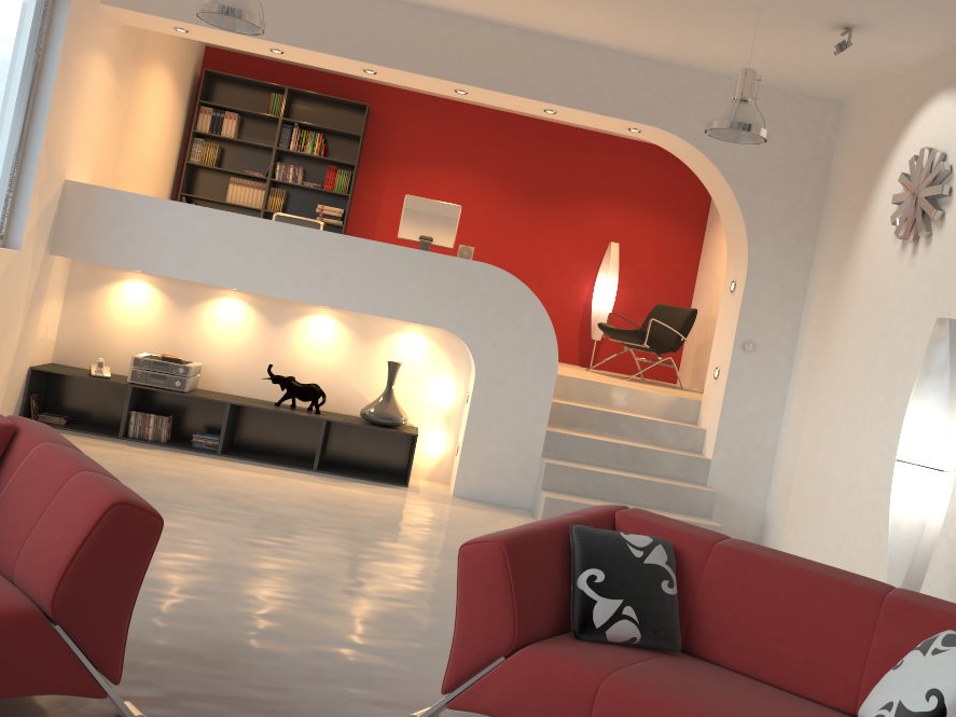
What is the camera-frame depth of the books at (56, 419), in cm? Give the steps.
Opposite edges: (38, 417), (70, 421)
Real size across the line of sight ~ 23.0 cm
Size in pixels = sqrt((70 - 38)**2 + (421 - 417)**2) = 32 px
Focal length ~ 960 px
Depth = focal length * real size / size in pixels = 960 * 23.0 / 32 = 690.0 cm
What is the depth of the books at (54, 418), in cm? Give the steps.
Opposite edges: (38, 416), (69, 420)
Real size across the line of sight ~ 22.7 cm
Size in pixels = sqrt((69 - 38)**2 + (420 - 416)**2) = 31 px
Depth = focal length * real size / size in pixels = 960 * 22.7 / 31 = 703.0 cm
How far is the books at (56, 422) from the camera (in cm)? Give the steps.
Opposite edges: (38, 420), (68, 422)
Real size across the line of sight ~ 22.1 cm
Size in pixels = sqrt((68 - 38)**2 + (422 - 420)**2) = 30 px
Depth = focal length * real size / size in pixels = 960 * 22.1 / 30 = 707.2 cm
